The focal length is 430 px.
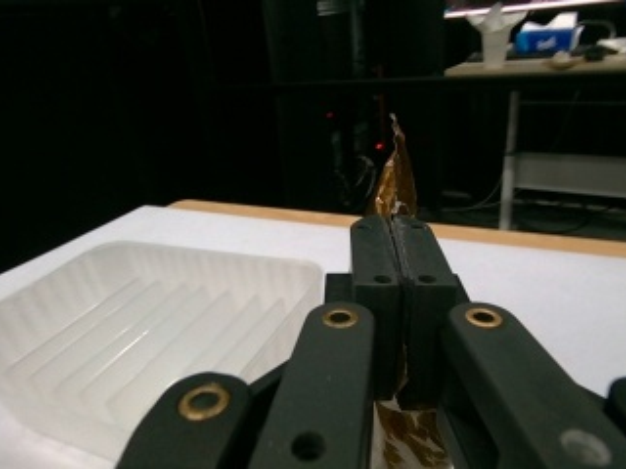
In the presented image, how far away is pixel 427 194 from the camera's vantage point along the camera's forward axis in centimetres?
180.0

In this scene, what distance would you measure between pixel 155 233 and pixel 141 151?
943 millimetres

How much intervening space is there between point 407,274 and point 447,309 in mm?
10

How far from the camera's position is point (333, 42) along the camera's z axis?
6.353ft

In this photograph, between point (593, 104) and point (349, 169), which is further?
point (349, 169)

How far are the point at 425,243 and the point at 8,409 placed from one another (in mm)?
342

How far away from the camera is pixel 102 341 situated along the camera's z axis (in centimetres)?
37.1

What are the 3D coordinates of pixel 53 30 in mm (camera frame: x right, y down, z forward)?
(-692, -549, 1197)

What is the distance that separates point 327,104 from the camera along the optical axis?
1.659 m

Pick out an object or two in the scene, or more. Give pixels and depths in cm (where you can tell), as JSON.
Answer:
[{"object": "tray", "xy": [83, 333], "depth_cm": 37.1}, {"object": "packet", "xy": [396, 186]}]

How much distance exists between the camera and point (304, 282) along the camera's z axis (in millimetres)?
323

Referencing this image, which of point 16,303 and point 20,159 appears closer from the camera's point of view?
point 16,303

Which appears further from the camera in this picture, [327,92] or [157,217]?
[327,92]

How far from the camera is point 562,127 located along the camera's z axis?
1.669m

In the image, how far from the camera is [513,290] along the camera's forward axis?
397 millimetres

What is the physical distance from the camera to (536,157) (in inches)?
61.51

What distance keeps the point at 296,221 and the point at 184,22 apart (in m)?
1.146

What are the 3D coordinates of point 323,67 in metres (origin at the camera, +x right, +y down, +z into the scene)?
(0.044, -0.646, 1.640)
